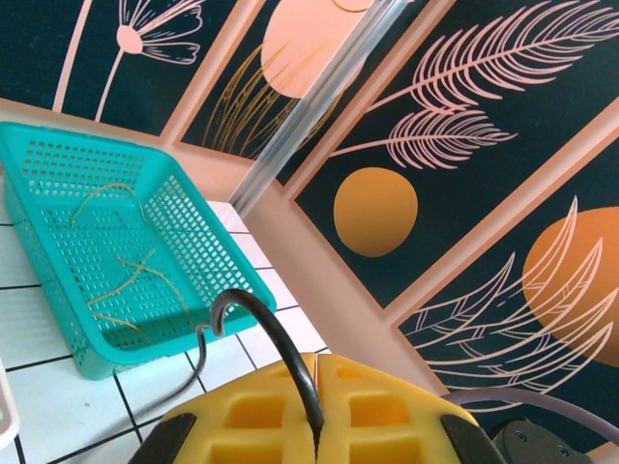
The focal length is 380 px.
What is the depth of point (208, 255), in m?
0.593
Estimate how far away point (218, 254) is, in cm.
58.6
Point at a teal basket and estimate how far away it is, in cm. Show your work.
Position in the image: (82, 232)
Edge pixels: (32, 264), (196, 190)
Apparent size = √((196 − 32)² + (264 − 190)²) = 180 px
True size ≈ 24.9 cm
Depth = focal length × true size / apparent size = 380 × 24.9 / 180 = 52.6 cm
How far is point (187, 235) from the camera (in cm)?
61.4
